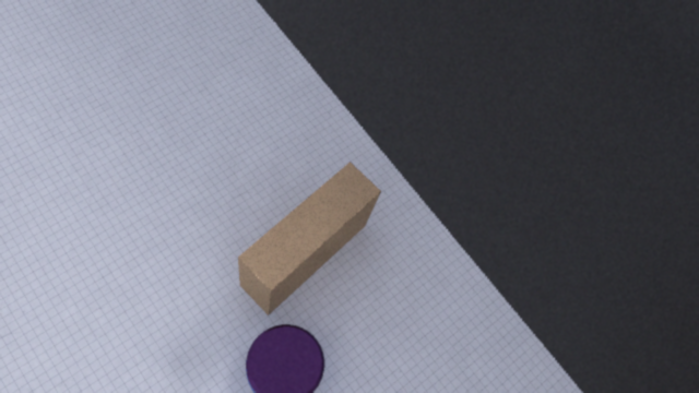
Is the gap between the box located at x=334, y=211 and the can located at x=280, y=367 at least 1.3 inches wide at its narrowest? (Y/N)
N
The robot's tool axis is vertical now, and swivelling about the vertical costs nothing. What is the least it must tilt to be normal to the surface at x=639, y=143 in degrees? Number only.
90
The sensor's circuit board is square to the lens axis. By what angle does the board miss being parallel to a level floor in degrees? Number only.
26
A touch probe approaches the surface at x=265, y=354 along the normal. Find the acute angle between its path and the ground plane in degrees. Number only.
90
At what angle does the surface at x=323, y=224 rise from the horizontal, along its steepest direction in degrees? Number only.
0
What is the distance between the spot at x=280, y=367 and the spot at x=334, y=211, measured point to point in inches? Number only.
7.0
